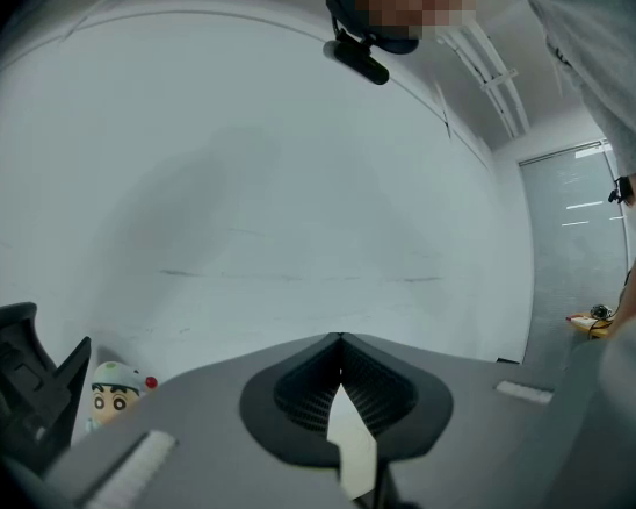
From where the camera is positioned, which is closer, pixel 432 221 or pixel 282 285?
pixel 282 285

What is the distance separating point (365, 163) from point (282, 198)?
1.060ft

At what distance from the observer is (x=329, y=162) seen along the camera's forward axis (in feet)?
1.636

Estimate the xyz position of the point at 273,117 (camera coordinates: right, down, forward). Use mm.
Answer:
(-141, -399, 434)

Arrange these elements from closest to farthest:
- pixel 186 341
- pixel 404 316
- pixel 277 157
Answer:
pixel 186 341 → pixel 277 157 → pixel 404 316

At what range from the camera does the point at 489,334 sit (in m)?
1.004

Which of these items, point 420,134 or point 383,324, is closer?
point 383,324

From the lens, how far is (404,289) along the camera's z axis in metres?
0.596

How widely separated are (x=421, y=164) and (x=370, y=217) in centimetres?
45.5

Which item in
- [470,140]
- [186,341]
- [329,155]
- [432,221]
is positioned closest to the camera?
[186,341]

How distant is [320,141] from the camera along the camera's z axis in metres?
0.490

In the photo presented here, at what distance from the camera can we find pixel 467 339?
0.813 meters

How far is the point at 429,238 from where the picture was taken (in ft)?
2.202

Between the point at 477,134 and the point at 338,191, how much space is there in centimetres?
206.7

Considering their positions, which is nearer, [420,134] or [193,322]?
[193,322]

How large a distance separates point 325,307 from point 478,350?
4.537ft

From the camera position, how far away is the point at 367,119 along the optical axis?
56.6cm

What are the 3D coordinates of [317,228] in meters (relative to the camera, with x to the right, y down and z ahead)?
(-0.002, -0.072, 0.479)

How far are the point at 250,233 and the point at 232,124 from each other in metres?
0.306

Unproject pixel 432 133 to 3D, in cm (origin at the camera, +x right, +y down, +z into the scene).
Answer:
(63.8, -70.3, 74.9)

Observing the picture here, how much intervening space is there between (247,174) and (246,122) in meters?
0.165

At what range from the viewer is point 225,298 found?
0.388m

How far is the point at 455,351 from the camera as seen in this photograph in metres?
0.751
